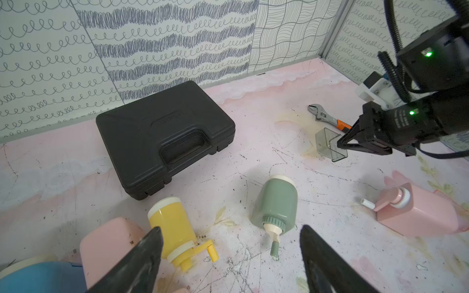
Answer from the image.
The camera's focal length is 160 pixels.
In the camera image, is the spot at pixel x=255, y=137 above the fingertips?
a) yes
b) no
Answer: a)
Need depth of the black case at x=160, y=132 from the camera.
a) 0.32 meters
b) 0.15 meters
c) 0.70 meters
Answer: a)
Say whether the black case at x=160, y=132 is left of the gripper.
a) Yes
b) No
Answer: a)
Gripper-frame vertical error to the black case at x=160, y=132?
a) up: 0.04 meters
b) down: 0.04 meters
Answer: b)
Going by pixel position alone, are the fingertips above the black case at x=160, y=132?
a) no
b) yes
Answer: a)
